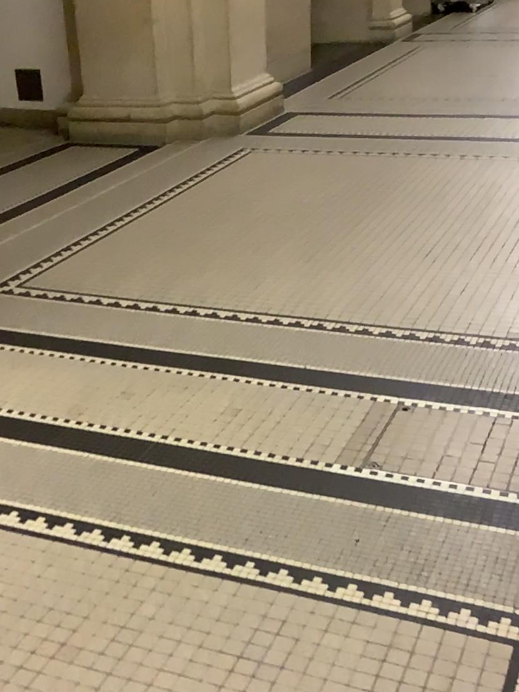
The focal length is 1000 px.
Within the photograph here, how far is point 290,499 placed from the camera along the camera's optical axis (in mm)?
2425

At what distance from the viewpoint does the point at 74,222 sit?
475 centimetres

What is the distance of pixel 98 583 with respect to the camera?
2.13m

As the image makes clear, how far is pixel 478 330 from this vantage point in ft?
11.2

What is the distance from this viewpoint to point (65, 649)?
1.93m

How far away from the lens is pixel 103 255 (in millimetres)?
4305

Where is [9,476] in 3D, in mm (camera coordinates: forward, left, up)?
(2569, 656, -340)

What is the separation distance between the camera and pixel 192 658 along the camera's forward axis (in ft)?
6.22

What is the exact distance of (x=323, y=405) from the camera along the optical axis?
9.51 ft

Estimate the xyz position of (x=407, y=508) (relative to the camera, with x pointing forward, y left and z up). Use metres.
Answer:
(2.37, -0.35, -0.39)

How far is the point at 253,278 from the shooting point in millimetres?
4000

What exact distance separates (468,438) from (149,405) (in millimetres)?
922

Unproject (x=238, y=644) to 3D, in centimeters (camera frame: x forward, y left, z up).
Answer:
(193, 4, -59)
